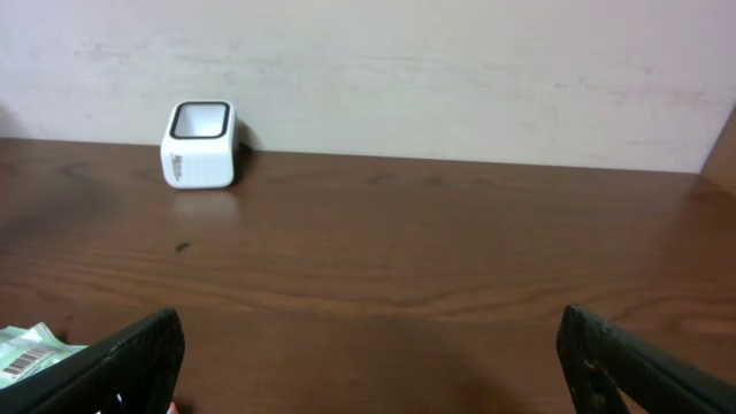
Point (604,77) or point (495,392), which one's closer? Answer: Point (495,392)
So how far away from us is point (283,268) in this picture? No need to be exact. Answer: About 37cm
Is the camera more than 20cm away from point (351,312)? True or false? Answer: True
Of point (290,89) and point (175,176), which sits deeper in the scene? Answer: Point (290,89)
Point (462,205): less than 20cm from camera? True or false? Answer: False
